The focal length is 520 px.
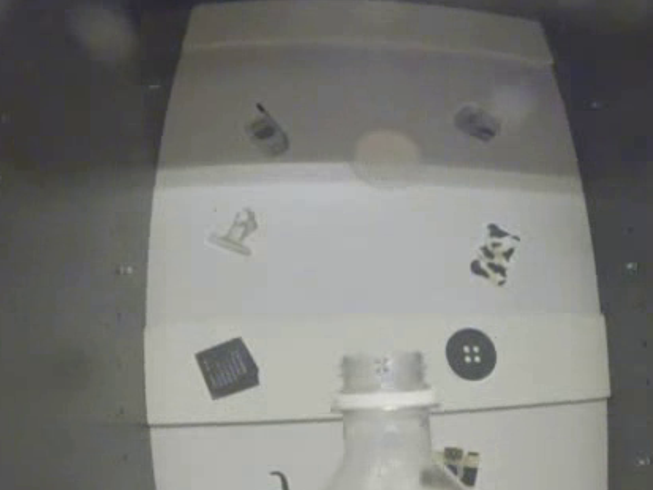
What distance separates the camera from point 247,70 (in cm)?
46.1

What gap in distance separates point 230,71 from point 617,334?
1.426 feet

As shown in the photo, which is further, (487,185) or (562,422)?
(487,185)

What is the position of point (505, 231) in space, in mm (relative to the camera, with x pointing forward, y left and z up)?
(403, -147, 17)

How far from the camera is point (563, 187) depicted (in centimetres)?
42.4

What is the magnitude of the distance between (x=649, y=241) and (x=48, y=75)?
39.6 centimetres

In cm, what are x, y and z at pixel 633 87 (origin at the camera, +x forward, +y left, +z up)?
(34.4, -23.8, 16.3)

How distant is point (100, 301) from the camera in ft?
0.904

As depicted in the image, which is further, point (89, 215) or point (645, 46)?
point (645, 46)

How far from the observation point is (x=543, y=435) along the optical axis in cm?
34.0

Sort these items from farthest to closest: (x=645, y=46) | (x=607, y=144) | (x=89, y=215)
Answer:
(x=607, y=144)
(x=645, y=46)
(x=89, y=215)

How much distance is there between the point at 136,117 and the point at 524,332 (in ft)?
1.141

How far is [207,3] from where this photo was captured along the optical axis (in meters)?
0.496

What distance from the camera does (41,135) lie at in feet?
0.674

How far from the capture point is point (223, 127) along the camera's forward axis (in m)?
0.433

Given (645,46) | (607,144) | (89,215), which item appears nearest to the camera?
(89,215)

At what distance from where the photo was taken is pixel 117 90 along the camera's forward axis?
0.993 ft

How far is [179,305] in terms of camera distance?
1.213 ft

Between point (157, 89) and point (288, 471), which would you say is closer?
point (288, 471)

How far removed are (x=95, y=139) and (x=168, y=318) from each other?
6.45 inches

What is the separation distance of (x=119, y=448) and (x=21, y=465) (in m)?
0.121

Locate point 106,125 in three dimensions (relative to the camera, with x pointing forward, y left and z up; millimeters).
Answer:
(287, 135, 90)

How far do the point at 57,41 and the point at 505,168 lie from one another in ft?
1.197
